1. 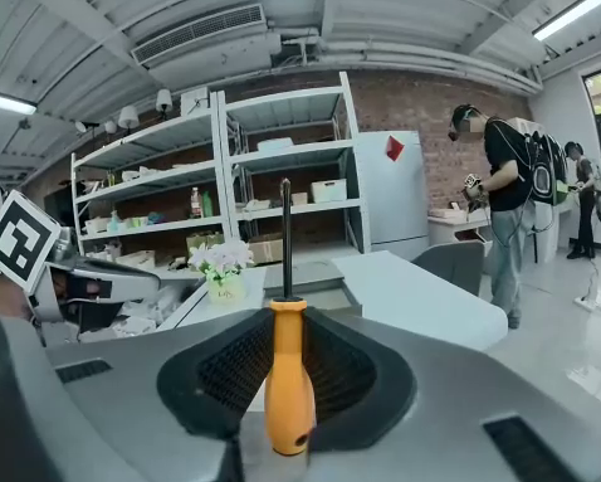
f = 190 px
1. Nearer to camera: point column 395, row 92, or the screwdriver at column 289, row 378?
screwdriver at column 289, row 378
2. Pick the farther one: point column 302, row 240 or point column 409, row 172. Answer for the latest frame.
point column 302, row 240
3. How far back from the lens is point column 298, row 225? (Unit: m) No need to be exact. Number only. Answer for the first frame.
1.9
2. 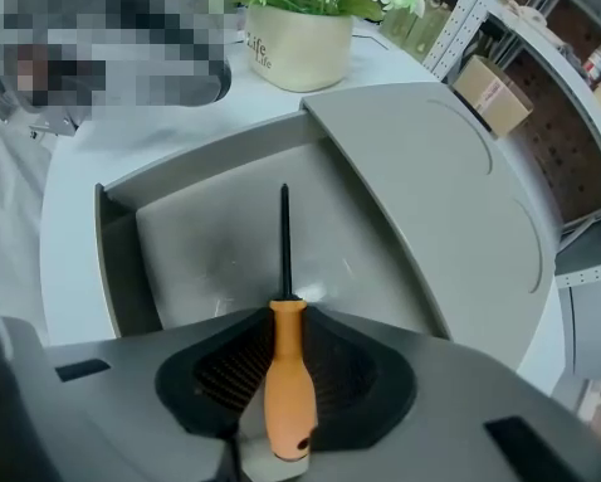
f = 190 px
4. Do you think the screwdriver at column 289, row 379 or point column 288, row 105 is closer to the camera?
screwdriver at column 289, row 379
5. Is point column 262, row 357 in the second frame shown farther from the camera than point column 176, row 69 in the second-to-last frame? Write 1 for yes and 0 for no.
0
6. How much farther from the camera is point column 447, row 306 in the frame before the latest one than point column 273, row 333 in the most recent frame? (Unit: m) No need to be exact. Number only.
0.3
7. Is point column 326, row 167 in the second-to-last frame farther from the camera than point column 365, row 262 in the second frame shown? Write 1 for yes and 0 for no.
1
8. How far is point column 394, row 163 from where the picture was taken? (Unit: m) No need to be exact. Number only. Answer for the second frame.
0.1
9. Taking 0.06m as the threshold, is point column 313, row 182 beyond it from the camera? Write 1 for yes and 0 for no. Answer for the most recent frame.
1
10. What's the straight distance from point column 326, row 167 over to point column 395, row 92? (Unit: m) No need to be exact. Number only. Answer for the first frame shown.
1.3
